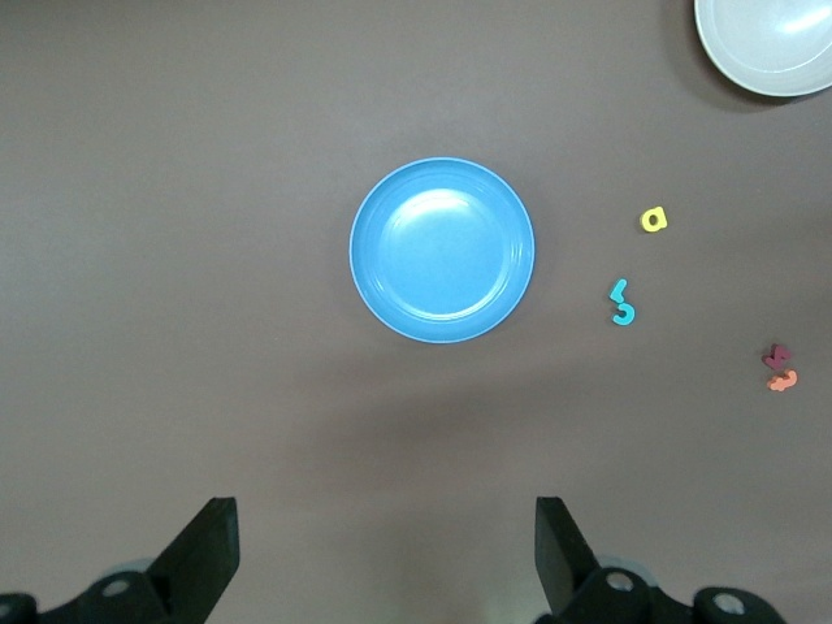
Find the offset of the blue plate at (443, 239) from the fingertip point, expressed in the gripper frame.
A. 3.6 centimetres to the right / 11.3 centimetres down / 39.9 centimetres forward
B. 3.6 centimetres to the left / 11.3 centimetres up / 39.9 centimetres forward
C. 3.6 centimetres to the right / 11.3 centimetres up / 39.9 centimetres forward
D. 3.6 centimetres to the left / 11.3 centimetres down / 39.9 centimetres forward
C. 3.6 centimetres to the right / 11.3 centimetres up / 39.9 centimetres forward

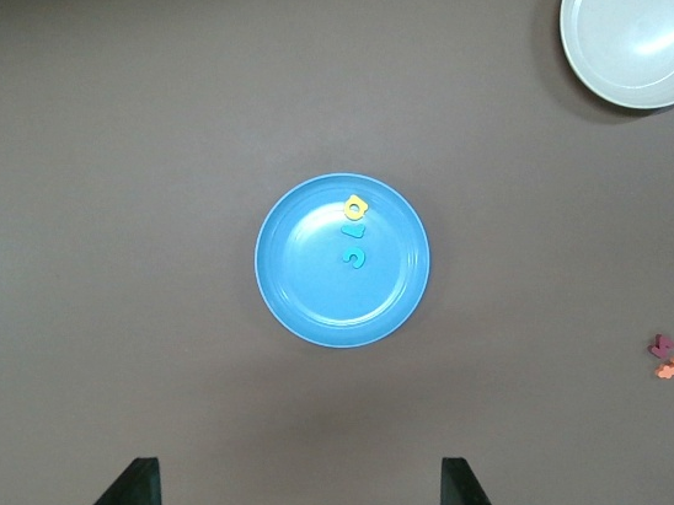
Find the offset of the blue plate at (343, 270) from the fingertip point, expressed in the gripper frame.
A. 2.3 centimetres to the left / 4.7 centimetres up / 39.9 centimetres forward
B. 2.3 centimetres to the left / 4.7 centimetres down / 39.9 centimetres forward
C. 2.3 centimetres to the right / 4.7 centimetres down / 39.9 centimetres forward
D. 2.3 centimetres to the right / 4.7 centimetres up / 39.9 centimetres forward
D. 2.3 centimetres to the right / 4.7 centimetres up / 39.9 centimetres forward

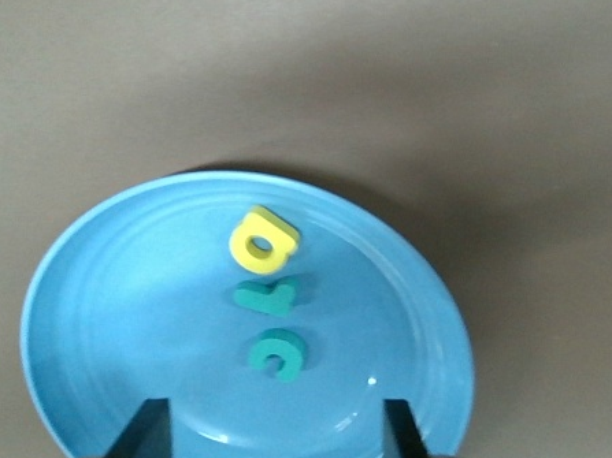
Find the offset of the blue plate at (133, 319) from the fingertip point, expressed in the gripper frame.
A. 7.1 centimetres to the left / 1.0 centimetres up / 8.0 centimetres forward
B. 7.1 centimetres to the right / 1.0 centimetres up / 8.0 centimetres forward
A. 7.1 centimetres to the left / 1.0 centimetres up / 8.0 centimetres forward

